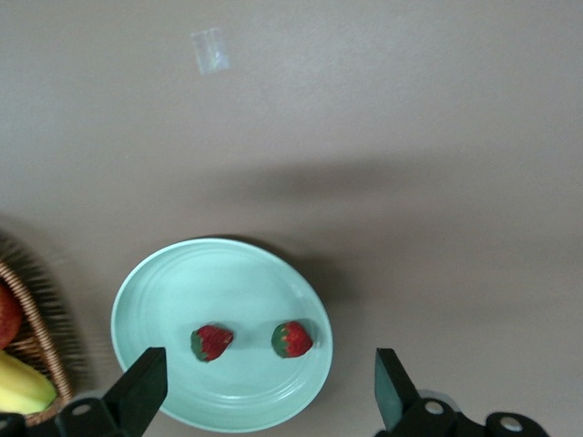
| required lateral move for the wicker basket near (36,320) | left |
| end effector centering move for the mint-green plate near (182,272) (cm) | left: 9, up: 0 |
| fingers to the wicker basket forward along the approach axis (cm) | 14 |
